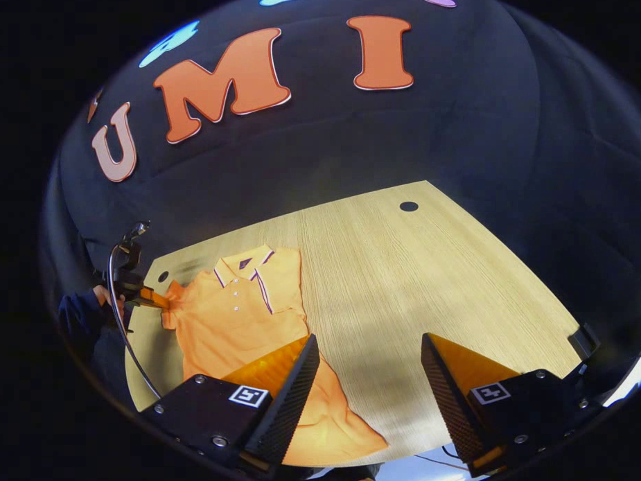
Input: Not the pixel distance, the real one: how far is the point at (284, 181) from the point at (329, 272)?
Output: Around 0.336 meters.
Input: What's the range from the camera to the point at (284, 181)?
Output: Around 0.619 meters.
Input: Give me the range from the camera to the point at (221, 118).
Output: Around 0.439 meters.
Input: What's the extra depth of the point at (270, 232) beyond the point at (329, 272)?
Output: Around 0.194 meters.
